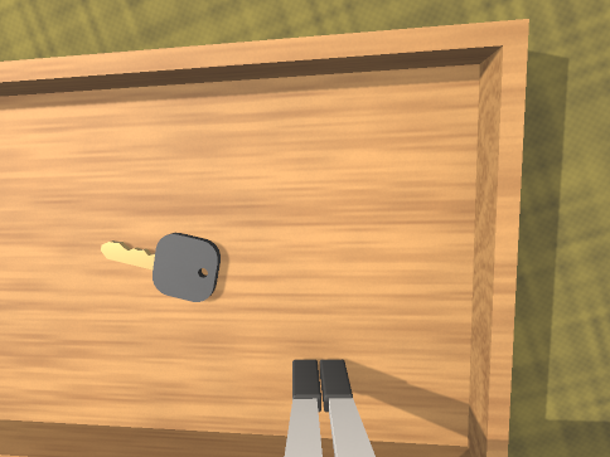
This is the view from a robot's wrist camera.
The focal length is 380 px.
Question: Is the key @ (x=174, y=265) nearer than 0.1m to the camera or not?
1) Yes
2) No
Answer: 2

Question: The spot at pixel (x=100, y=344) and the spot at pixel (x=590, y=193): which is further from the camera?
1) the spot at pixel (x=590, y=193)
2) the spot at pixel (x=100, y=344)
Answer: 2

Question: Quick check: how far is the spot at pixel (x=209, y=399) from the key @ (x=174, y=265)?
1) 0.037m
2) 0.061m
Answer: 2

